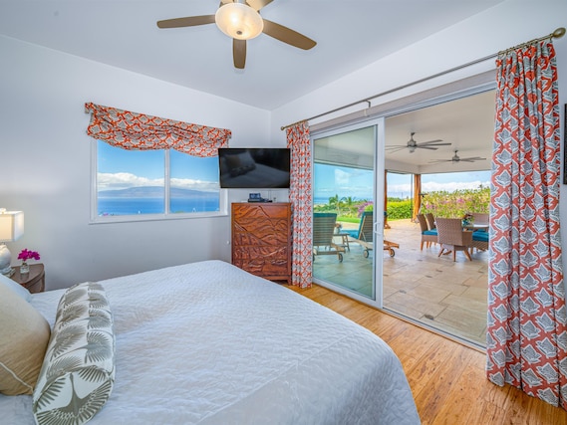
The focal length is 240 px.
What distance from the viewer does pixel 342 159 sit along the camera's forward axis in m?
3.16

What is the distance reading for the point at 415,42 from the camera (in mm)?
2272

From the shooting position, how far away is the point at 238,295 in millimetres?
1515

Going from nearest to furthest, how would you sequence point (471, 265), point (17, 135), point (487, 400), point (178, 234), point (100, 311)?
point (100, 311), point (487, 400), point (17, 135), point (178, 234), point (471, 265)

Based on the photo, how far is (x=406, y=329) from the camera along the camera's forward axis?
7.62 ft

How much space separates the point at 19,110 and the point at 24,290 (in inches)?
79.3

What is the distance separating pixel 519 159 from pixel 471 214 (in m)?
6.07

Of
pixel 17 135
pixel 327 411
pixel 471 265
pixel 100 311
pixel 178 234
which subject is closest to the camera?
pixel 327 411

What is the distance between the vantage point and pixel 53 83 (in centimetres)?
251

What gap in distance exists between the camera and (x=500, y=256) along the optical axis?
1.63 meters

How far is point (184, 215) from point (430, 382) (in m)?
3.19

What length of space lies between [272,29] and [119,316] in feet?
6.40

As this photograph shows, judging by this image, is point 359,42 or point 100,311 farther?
point 359,42

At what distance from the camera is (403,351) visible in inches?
78.7

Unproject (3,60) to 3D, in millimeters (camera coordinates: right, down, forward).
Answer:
(-2613, -1423, 2297)

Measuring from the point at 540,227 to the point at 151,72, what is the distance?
3.94m

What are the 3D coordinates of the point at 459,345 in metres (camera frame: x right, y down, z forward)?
(1.53, 1.16, 2.06)

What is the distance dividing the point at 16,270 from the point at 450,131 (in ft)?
21.4

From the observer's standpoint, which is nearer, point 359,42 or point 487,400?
point 487,400

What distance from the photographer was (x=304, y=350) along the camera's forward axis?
3.23 feet

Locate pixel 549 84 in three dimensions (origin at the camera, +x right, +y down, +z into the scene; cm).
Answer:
(168, -81, 149)

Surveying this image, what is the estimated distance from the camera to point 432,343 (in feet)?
6.85

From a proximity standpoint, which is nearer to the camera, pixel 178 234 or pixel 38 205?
pixel 38 205
